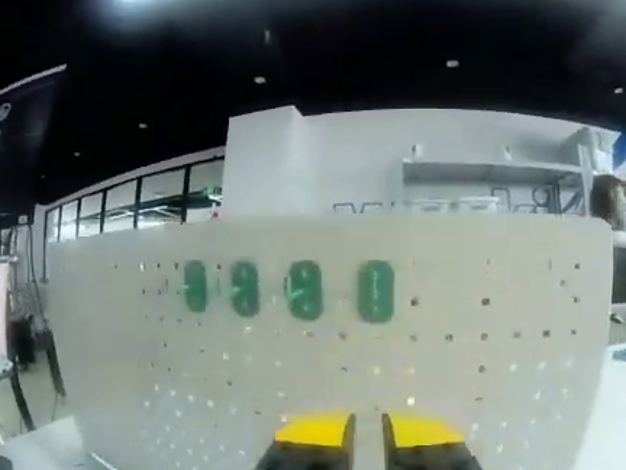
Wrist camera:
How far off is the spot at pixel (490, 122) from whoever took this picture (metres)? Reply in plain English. Approximately 2.40 metres.
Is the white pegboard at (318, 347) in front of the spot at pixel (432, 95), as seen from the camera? Yep
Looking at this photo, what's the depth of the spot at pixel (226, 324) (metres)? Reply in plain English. Depth: 0.24 metres.
